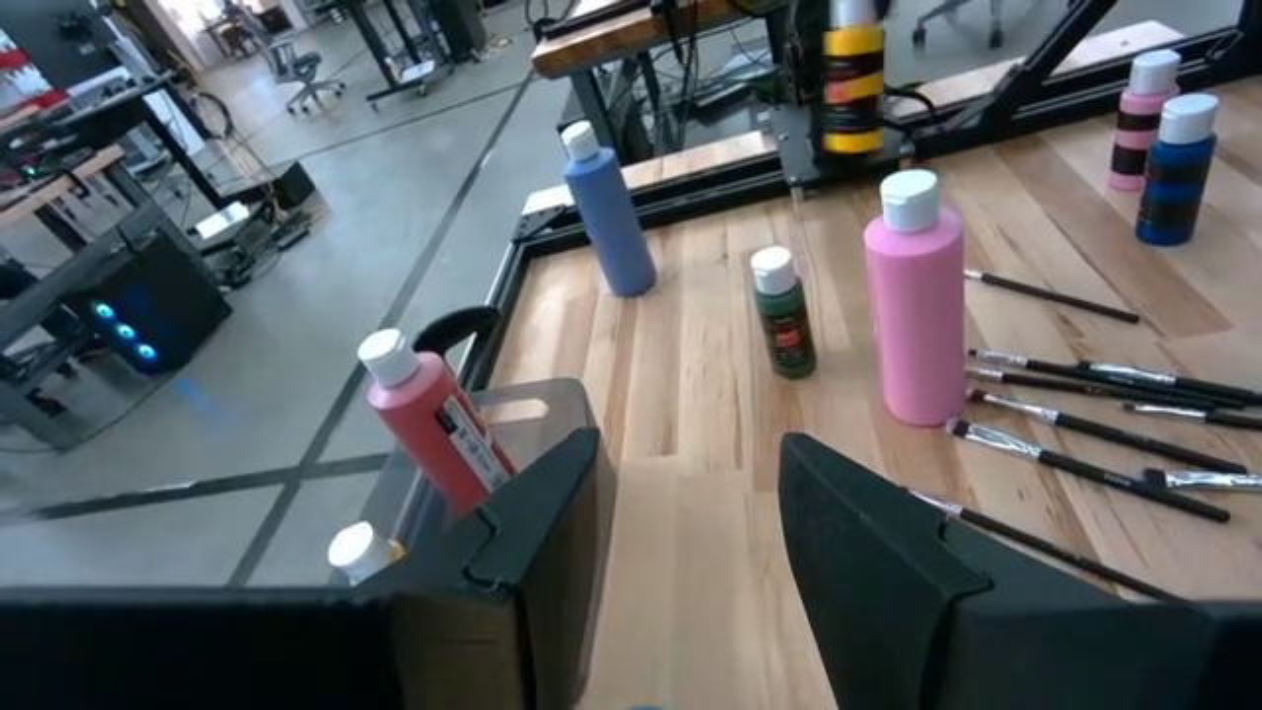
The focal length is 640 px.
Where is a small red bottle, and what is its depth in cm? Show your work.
Position in the image: (419, 401)
Edge pixels: (399, 439), (462, 392)
Apparent size = sqrt((462 - 399)^2 + (439 - 392)^2) = 79 px
Real size ≈ 4.8 cm
Distance from the camera = focal length * real size / apparent size = 640 * 4.8 / 79 = 38.9 cm
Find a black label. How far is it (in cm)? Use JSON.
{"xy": [1128, 164], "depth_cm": 49.9}
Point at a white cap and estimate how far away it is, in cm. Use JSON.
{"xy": [1190, 111], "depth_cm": 40.1}
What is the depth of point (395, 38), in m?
5.945
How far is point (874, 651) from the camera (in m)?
0.073
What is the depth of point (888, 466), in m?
0.396
